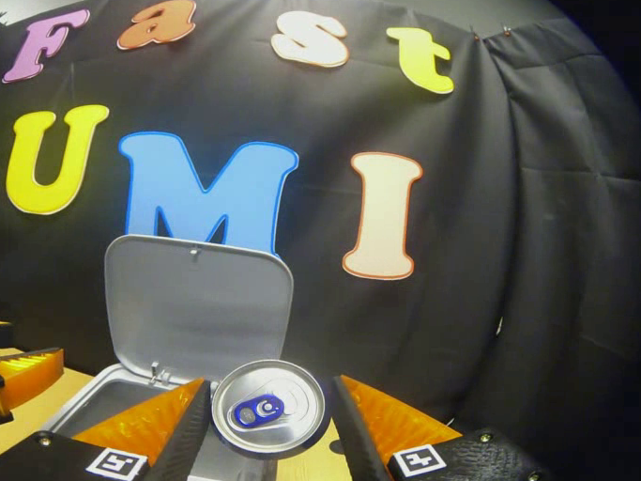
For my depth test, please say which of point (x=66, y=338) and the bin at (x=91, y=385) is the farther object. point (x=66, y=338)
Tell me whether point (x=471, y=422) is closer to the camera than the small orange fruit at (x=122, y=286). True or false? not in the image
